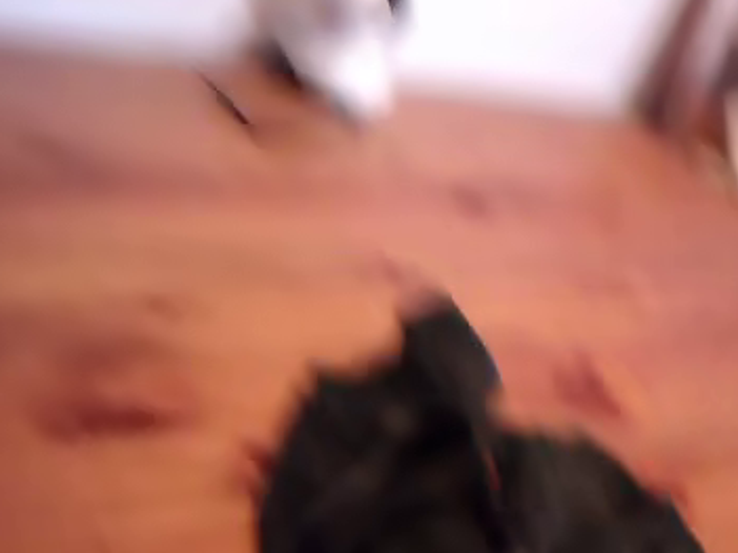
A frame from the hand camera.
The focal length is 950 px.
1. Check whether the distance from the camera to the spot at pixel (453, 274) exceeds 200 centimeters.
no
